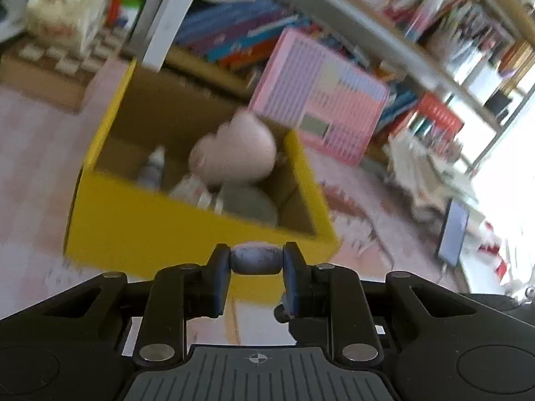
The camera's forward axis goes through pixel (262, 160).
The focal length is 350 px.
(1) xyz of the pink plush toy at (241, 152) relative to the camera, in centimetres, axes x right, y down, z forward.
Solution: (-2.2, -1.8, 41.1)
